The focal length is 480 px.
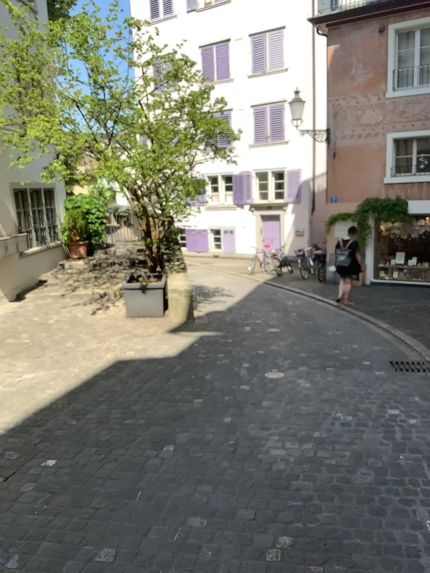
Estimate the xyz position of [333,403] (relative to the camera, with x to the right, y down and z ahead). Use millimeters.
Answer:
(979, 982, 4016)

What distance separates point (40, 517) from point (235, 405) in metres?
1.87

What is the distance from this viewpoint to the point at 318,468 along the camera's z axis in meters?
2.94

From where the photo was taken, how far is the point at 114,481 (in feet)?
9.49

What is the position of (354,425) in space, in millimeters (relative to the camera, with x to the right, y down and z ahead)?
(1014, 1033, 3551)

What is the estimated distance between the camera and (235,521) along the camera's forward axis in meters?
2.44

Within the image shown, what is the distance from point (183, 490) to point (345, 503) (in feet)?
2.92

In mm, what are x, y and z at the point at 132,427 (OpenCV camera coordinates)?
(-636, 1084, 3670)

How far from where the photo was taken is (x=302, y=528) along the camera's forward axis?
2.35 metres

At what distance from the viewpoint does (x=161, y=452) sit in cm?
324

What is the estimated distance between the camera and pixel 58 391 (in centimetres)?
457

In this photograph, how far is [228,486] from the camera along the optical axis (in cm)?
279

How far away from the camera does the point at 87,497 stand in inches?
108

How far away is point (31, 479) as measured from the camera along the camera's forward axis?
297cm

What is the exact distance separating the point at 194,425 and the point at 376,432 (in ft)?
4.33
